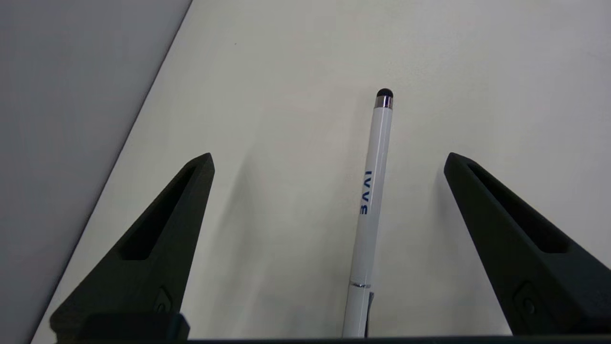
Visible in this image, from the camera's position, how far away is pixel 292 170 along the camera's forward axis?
0.514 ft

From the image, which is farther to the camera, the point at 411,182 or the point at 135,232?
the point at 411,182

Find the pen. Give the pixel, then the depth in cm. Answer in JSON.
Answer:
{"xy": [374, 191], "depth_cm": 14.5}

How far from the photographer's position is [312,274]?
0.479 ft

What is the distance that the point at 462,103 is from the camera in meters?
0.150

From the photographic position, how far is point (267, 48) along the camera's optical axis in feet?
0.562

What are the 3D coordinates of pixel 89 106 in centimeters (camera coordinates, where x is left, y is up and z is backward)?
(10.7, 3.4, -14.8)

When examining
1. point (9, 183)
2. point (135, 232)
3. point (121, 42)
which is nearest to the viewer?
point (135, 232)

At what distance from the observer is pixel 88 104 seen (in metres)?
0.147

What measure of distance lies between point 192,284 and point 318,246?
66 mm

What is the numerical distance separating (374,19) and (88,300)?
6.69 inches

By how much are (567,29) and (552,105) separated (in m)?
0.040

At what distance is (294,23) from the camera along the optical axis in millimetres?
171

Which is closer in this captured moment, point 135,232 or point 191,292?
point 135,232

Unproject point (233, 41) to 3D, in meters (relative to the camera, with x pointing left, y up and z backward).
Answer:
(0.044, 0.077, -0.175)

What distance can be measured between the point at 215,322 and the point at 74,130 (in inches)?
4.48

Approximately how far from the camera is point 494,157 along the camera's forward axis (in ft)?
0.471

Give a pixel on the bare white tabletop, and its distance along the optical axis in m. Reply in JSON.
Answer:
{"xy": [287, 71], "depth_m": 0.167}

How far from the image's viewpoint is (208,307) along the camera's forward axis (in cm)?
15.0
